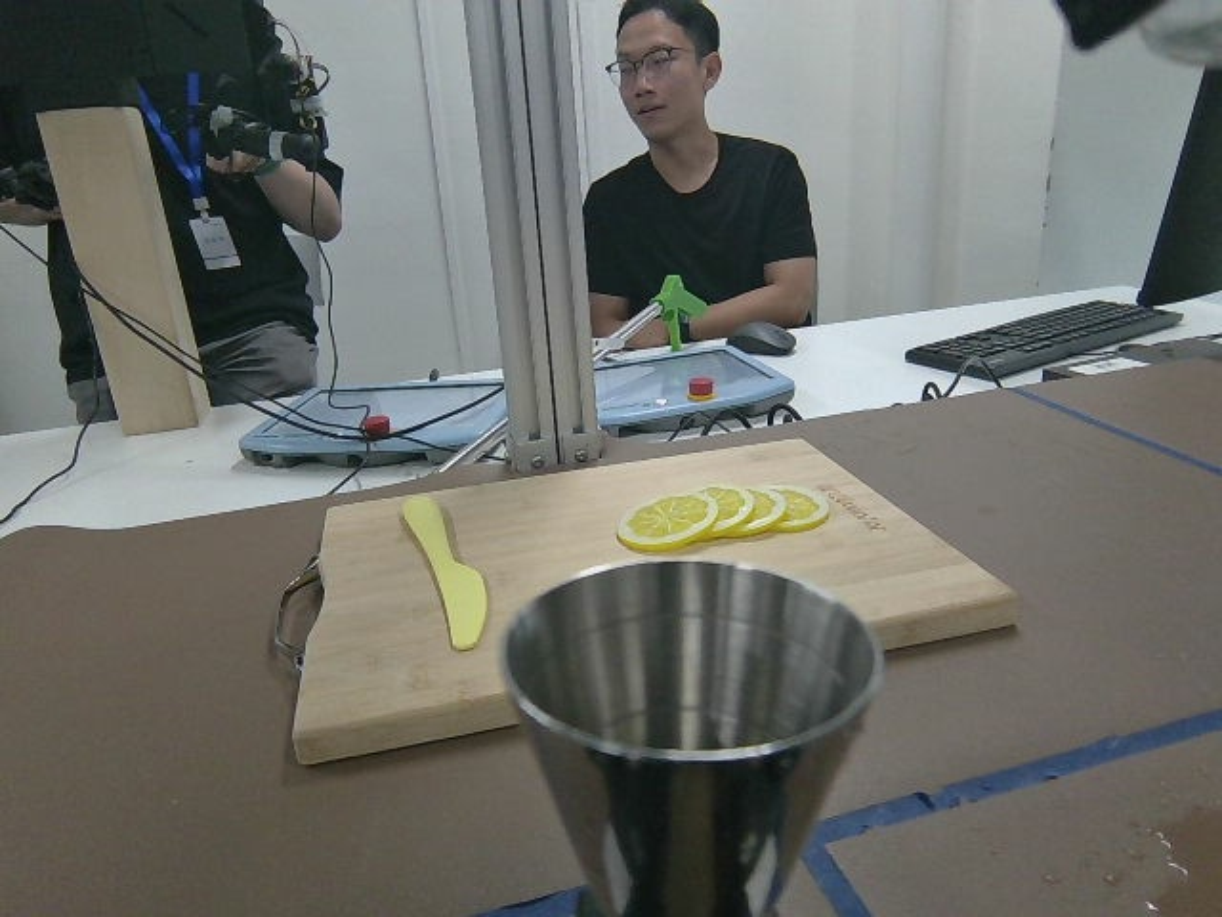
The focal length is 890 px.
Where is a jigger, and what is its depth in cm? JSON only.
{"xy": [694, 696], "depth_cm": 14.4}
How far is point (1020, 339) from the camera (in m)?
1.220
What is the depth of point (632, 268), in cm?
177.7
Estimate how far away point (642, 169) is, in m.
1.765
